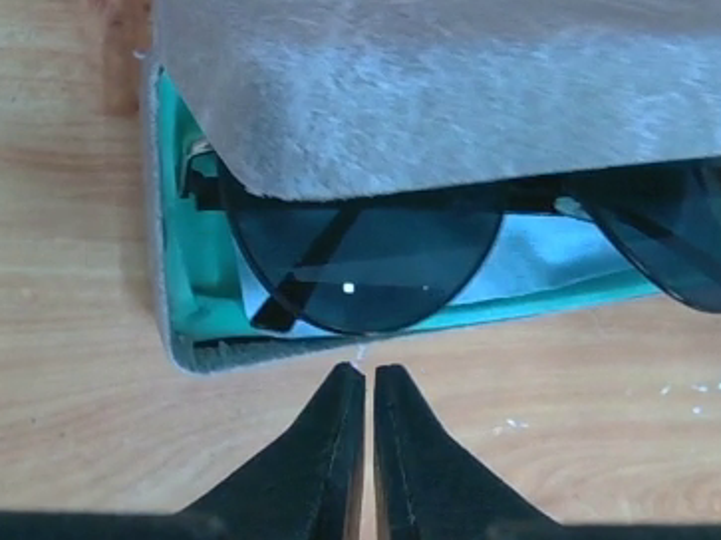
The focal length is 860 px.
Next, the distance between pixel (44, 48) and pixel (704, 122).
a: 17.0 cm b: 25.7 cm c: 7.4 cm d: 11.3 cm
-> d
Please tell me the depth of pixel (44, 48) as seen from the camera.
a: 31.9 cm b: 15.5 cm c: 7.5 cm
-> b
From the camera, how far is pixel (676, 217)?
a: 19.1 cm b: 33.4 cm
-> a
For pixel (120, 272) and pixel (704, 122), which is farther from the camera?
a: pixel (120, 272) b: pixel (704, 122)
-> a
